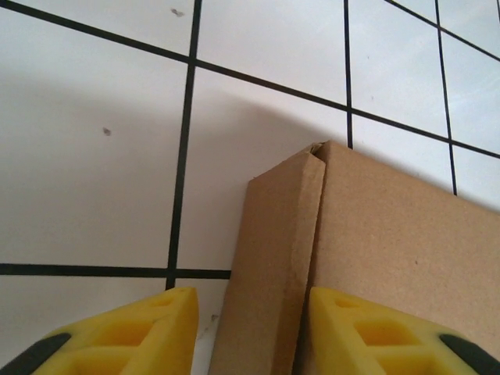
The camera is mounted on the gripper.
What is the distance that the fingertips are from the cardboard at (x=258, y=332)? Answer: approx. 0.6 inches
